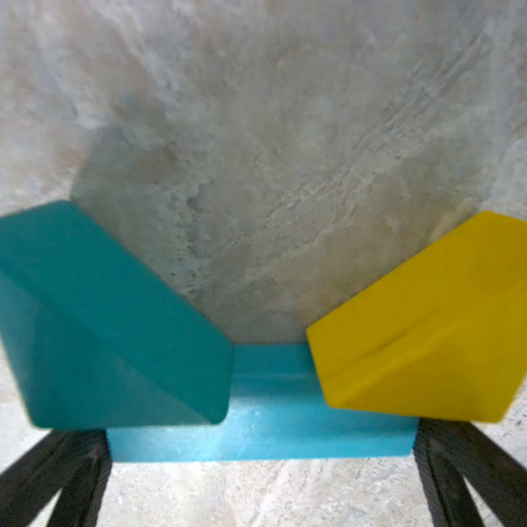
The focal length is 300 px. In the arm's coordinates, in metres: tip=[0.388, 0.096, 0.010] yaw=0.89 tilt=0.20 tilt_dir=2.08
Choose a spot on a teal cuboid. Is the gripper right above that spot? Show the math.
Teal cuboid: at (118, 357)
Where the gripper would land: (260, 429)
Error right in the image ≈ -0.031 m
Error up in the image ≈ 0.039 m
Image right, in the arm's axes = (cos(yaw), sin(yaw)) = (cos(0.89), sin(0.89)) = (0.629, 0.777)
Image up, in the arm's axes = (-sin(yaw), cos(yaw)) = (-0.777, 0.629)
Move = error right * image right + error up * image up = -0.031 * (0.629, 0.777) + 0.039 * (-0.777, 0.629) = (-0.050, 0.000) m
Goal = tip + move = (0.388, 0.096) + (-0.050, 0.000) = (0.338, 0.096) m
Length of the move = sqrt((-0.050)^2 + 0.000^2) = 0.050 m
Lined up (within 0.02 m)? 0.050 >= 0.02, so no
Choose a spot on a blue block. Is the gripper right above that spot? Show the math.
Blue block: at (279, 423)
Where the gripper would land: (260, 429)
Error right in the image ≈ 0.005 m
Error up in the image ≈ 0.010 m
Image right, in the arm's axes = (cos(yaw), sin(yaw)) = (cos(0.89), sin(0.89)) = (0.629, 0.777)
Image up, in the arm's axes = (-sin(yaw), cos(yaw)) = (-0.777, 0.629)
Move = error right * image right + error up * image up = 0.005 * (0.629, 0.777) + 0.010 * (-0.777, 0.629) = (-0.005, 0.010) m
Goal = tip + move = (0.388, 0.096) + (-0.005, 0.010) = (0.383, 0.106) m
Length of the move = sqrt((-0.005)^2 + 0.010^2) = 0.011 m
Lined up (within 0.02 m)? 0.011 < 0.02, so yes
